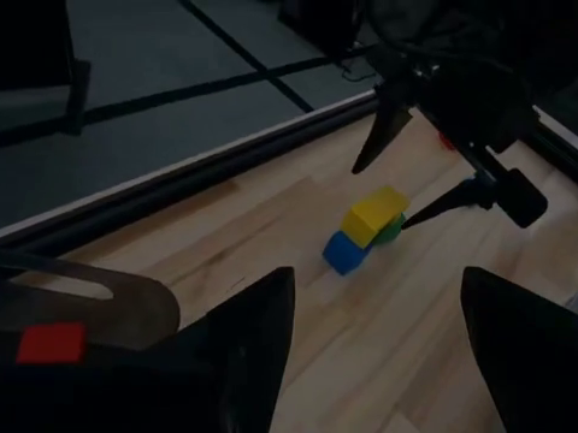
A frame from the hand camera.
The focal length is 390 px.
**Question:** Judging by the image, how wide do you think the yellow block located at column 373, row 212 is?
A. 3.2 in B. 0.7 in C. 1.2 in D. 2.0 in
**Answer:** C. 1.2 in

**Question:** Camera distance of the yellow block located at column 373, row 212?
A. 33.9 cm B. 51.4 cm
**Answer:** A. 33.9 cm

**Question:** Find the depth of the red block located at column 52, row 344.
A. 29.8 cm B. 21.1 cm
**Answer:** B. 21.1 cm

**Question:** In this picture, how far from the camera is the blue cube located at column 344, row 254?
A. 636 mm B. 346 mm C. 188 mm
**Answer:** B. 346 mm

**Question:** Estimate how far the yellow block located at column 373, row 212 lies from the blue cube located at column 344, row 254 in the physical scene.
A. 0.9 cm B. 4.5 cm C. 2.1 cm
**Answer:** B. 4.5 cm

